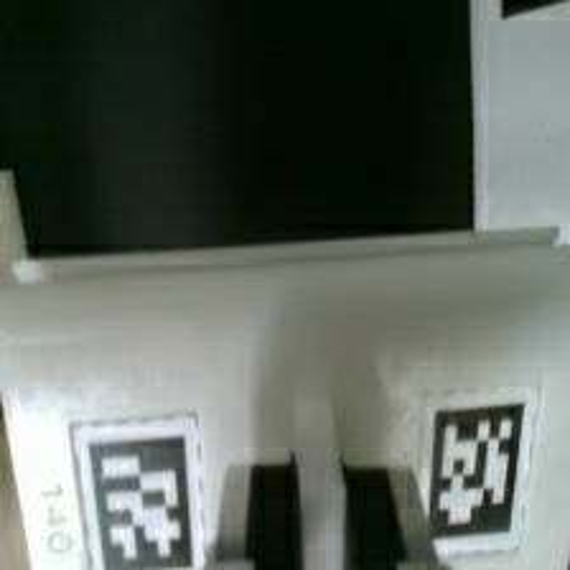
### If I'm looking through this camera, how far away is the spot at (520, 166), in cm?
15.7 centimeters

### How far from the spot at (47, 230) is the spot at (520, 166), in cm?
18.1 centimeters

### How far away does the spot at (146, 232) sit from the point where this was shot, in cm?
15.3 centimeters

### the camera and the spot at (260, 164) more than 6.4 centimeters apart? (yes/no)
yes

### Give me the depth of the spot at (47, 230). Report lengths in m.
0.151 meters

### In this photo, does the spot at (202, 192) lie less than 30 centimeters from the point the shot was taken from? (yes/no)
yes

